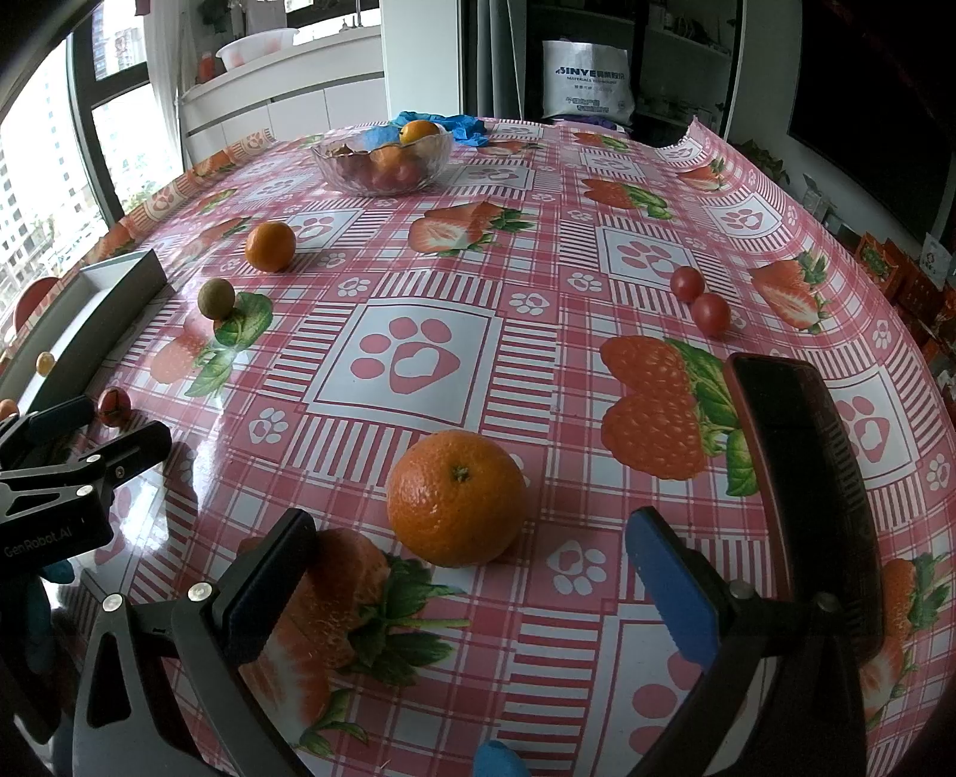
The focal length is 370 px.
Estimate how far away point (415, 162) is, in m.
0.24
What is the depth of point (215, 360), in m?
0.16
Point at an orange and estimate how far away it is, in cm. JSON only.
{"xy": [456, 489], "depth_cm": 9.0}
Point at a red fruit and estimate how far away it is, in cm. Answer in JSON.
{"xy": [708, 311], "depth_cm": 15.5}
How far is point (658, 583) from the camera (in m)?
0.08
